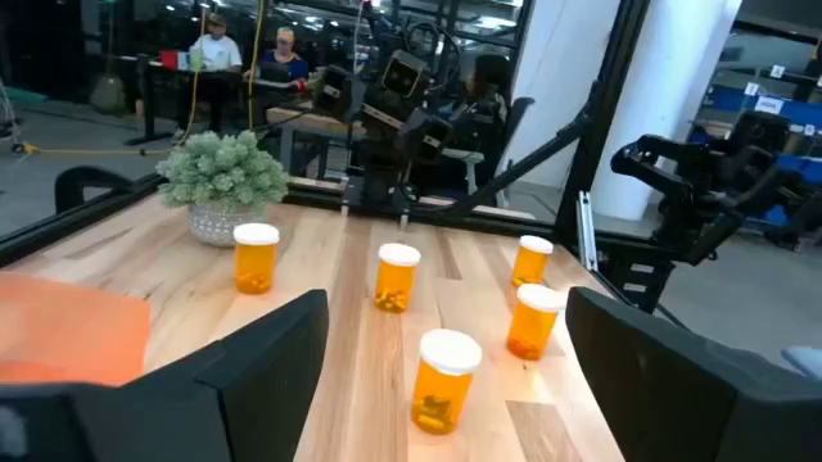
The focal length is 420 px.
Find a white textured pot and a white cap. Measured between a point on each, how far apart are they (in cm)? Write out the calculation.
White textured pot: pixel (215, 217), depth ≈ 50.4 cm
White cap: pixel (450, 348), depth ≈ 30.9 cm
Offset in the image plane ≈ 28.9 cm
Depth offset = 50.4 − 30.9 = 19.5 cm
Total distance = √(offset in the image plane² + depth offset²) = √(28.9² + 19.5²) = 34.9 cm
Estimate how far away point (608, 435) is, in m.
0.35
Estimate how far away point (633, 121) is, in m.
3.61
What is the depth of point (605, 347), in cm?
8.7
